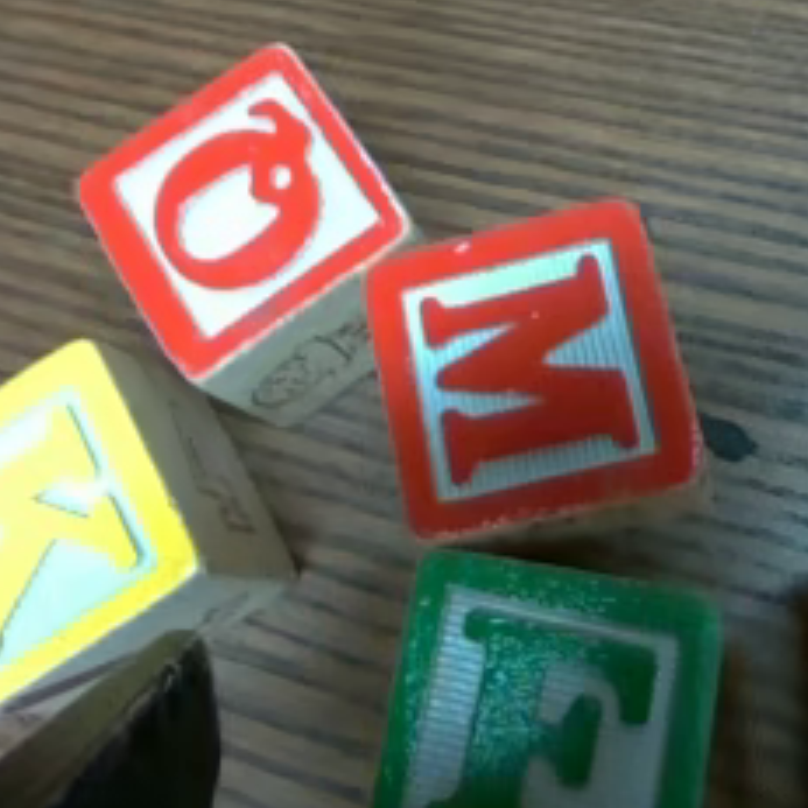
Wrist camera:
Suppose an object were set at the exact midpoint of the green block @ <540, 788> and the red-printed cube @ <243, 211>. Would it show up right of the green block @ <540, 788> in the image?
no
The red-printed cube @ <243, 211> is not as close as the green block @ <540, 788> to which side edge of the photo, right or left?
right
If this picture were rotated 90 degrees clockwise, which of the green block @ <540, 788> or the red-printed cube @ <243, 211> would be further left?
the green block
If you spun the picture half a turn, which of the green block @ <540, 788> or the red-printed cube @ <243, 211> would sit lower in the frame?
the red-printed cube
